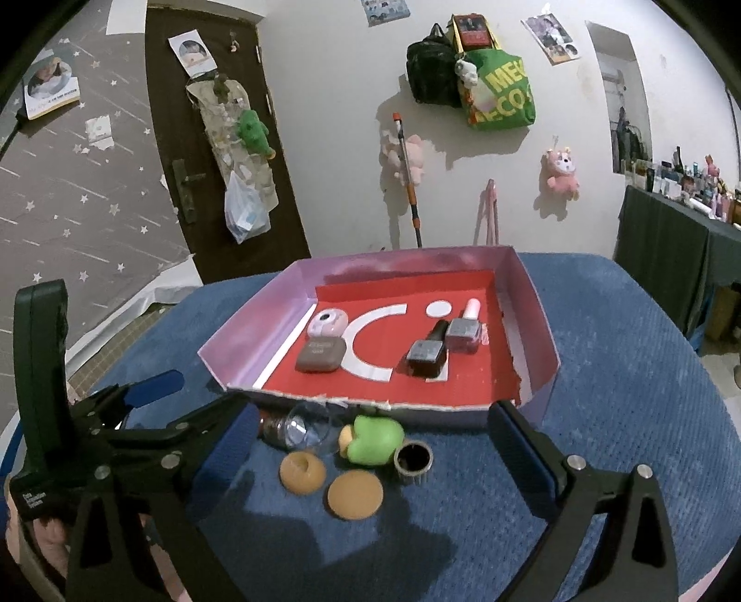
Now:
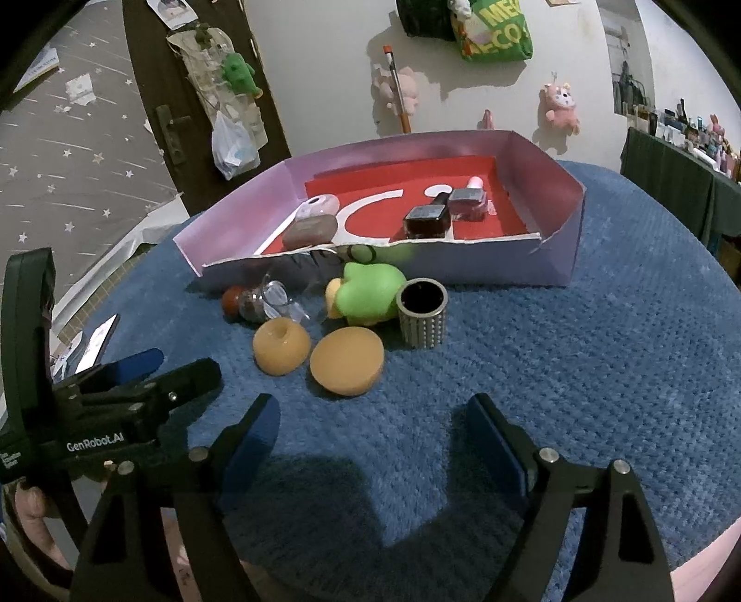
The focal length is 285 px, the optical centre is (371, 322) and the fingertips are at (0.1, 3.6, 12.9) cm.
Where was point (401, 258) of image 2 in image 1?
[400, 415]
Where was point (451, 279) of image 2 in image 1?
[439, 425]
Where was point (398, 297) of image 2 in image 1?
[395, 457]
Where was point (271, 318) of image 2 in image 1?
[293, 448]
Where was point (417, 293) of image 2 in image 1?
[411, 451]
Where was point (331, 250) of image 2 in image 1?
[343, 405]
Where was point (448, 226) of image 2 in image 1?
[443, 362]
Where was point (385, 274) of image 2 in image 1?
[387, 430]
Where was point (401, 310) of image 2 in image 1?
[397, 468]
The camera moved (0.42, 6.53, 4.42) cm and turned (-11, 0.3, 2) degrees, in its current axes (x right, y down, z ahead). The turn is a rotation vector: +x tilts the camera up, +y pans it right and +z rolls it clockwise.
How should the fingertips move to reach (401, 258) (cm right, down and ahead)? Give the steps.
Same point in image 1: (400, 415)
Lens distortion: small
Without the rotation = (400, 415) rotated by (11, -0.3, -2) degrees = (399, 356)
Shift in y = 356 - 258 = 98 px
Pixels from centre = 356 - 322 = 34 px
Depth = (focal length * move down - pixels from centre * move ahead) / shift = (285 * 6.53 - 34 * 4.42) / 98 = (1861.05 - 150.28) / 98 = 1710.77 / 98 = 17.5 cm
Right of the camera = (x - centre x) * depth / focal length = (401 - 371) * 17.5 / 285 = 1.8 cm
Down from the camera = (y - centre y) * depth / focal length = (258 - 322) * 17.5 / 285 = -3.9 cm
From the fingertips = (right, down, depth) - fingertips = (1.8, -3.9, 17.5) - (0.1, 3.6, 12.9) = (1.7, -7.5, 4.6) cm
Between the fingers? no
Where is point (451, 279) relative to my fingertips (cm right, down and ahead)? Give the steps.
Same point in image 1: (439, 425)
Lens distortion: too large to triangulate
Depth by eye: about 17.4 cm
Right of the camera: about 5.1 cm
Down from the camera: about -2.7 cm
From the fingertips = (right, down, depth) - fingertips = (5.1, -2.7, 17.4) - (0.1, 3.6, 12.9) = (5.0, -6.3, 4.5) cm
Between the fingers? no
